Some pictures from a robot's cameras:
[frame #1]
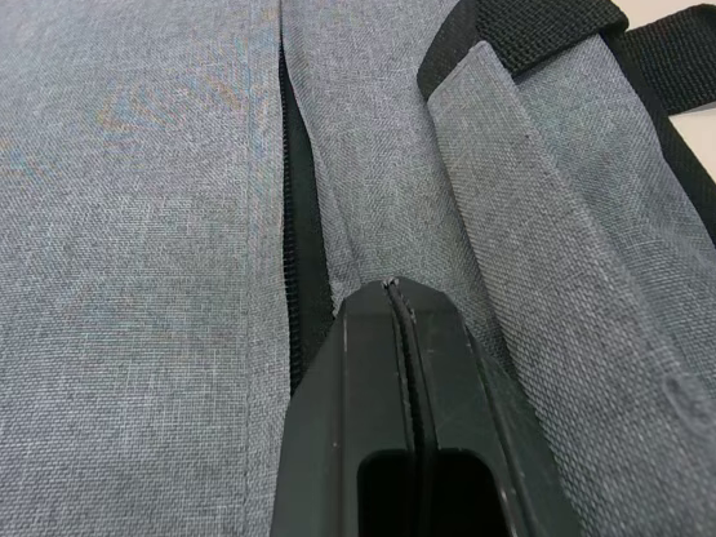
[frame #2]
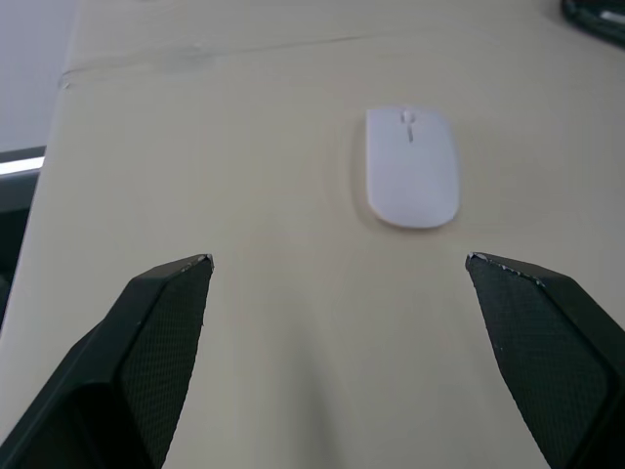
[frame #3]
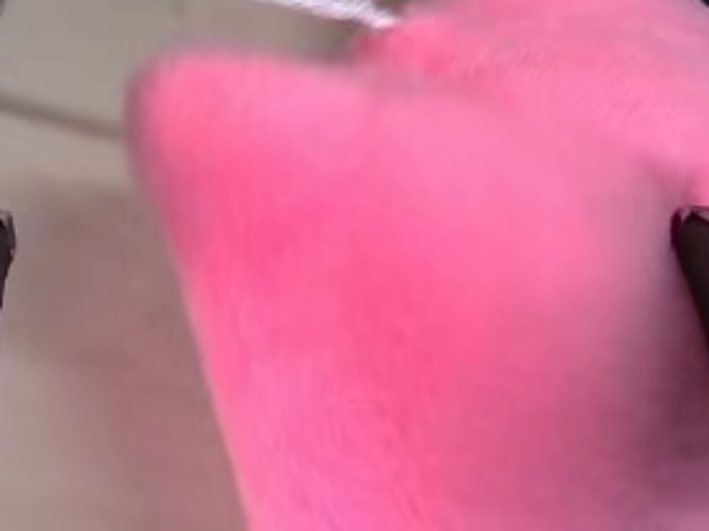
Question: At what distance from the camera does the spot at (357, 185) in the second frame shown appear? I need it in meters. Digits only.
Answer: 0.252

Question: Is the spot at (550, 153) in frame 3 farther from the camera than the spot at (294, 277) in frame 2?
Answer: no

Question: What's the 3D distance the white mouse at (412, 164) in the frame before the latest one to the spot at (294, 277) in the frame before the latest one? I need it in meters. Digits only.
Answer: 0.114

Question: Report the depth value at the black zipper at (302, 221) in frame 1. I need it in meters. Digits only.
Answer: 0.111

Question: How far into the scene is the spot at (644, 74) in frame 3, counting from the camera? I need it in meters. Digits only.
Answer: 0.118

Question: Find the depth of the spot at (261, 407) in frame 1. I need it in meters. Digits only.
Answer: 0.083

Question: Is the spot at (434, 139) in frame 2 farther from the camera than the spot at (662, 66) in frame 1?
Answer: yes

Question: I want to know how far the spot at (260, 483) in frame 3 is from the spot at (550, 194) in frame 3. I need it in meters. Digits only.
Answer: 0.040

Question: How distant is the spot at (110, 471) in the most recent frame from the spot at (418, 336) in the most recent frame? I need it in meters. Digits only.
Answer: 0.044

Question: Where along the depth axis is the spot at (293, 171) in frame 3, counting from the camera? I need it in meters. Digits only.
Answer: 0.091

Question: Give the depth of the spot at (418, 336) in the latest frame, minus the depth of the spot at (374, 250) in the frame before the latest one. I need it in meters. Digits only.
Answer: -0.124

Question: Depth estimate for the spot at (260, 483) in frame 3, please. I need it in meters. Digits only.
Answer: 0.098

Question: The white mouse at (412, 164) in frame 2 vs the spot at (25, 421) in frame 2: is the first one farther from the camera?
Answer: yes

